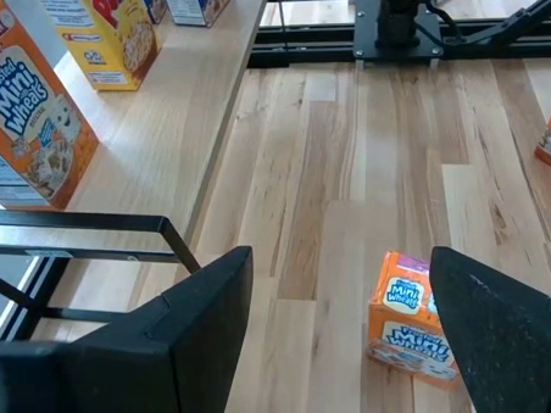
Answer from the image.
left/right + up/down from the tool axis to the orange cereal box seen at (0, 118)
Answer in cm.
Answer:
Move the gripper 19.1 centimeters to the left and 2.1 centimeters up.
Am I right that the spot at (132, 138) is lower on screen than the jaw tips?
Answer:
No.
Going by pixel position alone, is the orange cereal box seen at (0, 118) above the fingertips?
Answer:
Yes.
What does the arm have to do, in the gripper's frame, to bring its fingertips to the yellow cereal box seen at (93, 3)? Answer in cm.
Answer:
17.7 centimeters to the left, 9.3 centimeters up and 23.3 centimeters forward to get there.
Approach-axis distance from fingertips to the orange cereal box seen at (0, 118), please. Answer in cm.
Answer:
Approximately 13.2 centimeters.
